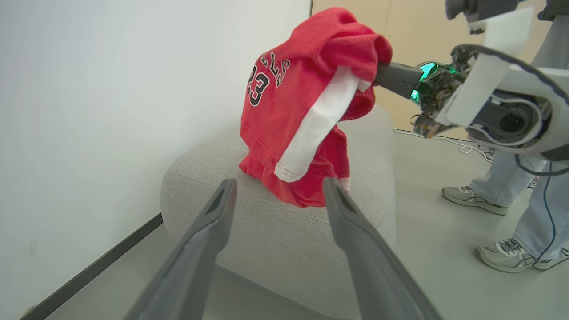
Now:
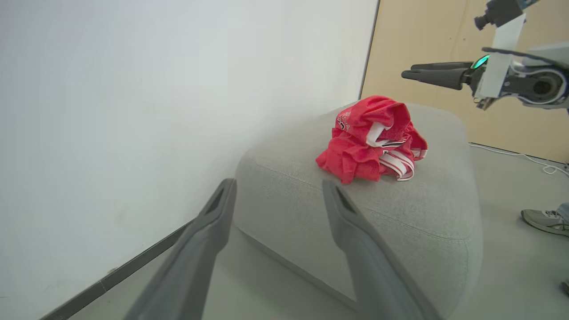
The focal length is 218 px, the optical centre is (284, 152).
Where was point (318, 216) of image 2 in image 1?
[245, 223]
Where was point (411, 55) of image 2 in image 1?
hidden
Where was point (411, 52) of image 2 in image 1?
hidden
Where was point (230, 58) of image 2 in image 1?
[147, 63]
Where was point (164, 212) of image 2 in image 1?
[86, 238]
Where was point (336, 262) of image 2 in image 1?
[266, 264]
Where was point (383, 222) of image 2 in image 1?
[303, 221]
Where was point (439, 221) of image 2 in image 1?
hidden
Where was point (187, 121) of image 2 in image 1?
[101, 135]
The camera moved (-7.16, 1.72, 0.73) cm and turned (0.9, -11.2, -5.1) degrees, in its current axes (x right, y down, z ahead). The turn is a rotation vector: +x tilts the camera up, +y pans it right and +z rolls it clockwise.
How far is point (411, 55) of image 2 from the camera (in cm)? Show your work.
In image 1: hidden, so can't triangulate
Depth by eye ≈ 156.3 cm
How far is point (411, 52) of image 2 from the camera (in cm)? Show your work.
In image 1: hidden, so can't triangulate
Depth by eye ≈ 155.4 cm
